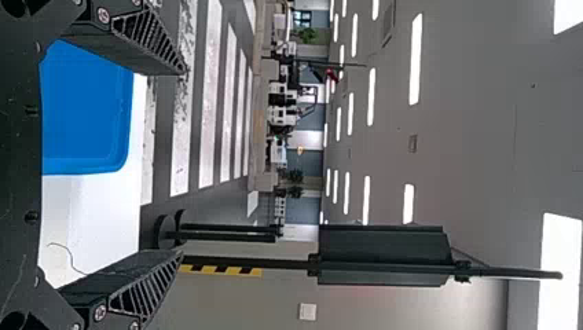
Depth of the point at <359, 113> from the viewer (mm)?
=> 7406 millimetres
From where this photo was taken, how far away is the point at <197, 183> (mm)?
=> 3004 millimetres
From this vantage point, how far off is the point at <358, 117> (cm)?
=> 762 centimetres
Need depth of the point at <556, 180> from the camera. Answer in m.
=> 1.89 metres
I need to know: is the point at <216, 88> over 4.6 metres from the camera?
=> Nope
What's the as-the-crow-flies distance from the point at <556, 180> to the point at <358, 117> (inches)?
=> 231 inches
